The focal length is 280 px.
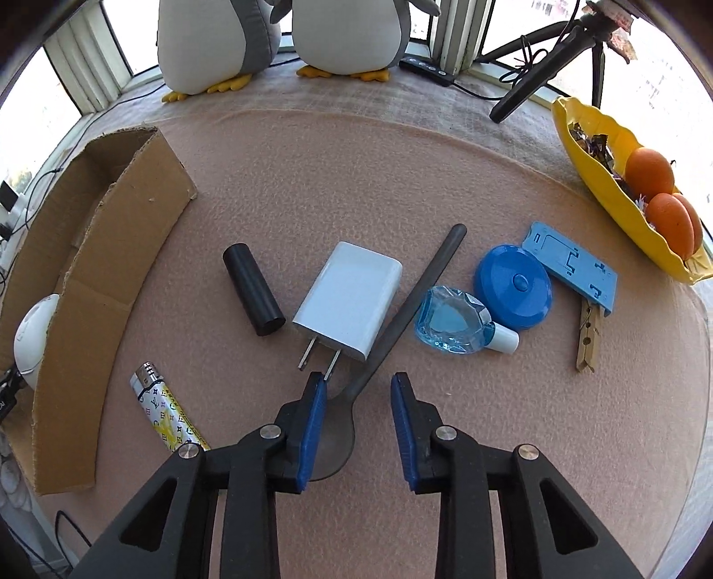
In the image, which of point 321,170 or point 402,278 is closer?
point 402,278

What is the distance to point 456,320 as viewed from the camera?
13.0 cm

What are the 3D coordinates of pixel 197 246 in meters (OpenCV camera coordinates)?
(-0.105, -0.042, 0.155)

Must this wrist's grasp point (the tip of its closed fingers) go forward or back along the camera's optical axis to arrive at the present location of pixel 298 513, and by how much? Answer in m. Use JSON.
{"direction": "back", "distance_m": 0.018}

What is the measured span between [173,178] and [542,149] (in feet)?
1.042

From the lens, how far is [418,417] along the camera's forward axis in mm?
83

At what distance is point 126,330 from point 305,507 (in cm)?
15.9

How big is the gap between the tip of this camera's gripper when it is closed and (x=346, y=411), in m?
0.014

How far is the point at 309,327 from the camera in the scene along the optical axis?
0.111m

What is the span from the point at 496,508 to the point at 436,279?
13.4 cm

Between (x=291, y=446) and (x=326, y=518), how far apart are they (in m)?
0.078

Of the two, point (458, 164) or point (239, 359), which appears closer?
point (239, 359)

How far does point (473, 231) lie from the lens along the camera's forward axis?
0.517 feet

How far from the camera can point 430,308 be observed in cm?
13.2

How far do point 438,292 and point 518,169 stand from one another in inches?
5.92

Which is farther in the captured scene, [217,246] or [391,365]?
[217,246]

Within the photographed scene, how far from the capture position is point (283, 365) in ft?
0.439

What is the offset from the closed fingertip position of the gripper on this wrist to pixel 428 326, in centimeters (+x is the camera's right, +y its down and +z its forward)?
(3.3, -2.8, 0.2)

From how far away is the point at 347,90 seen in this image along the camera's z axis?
21.2 cm

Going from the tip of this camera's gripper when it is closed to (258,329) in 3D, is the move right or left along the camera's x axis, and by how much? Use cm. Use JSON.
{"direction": "left", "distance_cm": 4.9}

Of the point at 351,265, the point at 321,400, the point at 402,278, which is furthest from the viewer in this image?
the point at 402,278

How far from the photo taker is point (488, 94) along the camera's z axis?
8.56 inches

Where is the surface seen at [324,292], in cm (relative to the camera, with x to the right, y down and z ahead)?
(-1.5, -0.8, 11.9)

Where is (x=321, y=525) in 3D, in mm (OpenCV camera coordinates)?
(-19, 110, 109)

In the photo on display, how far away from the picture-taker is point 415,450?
0.227ft

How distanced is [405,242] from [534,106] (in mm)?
305

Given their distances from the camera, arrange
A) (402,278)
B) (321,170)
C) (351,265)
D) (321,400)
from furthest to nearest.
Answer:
1. (321,170)
2. (402,278)
3. (351,265)
4. (321,400)
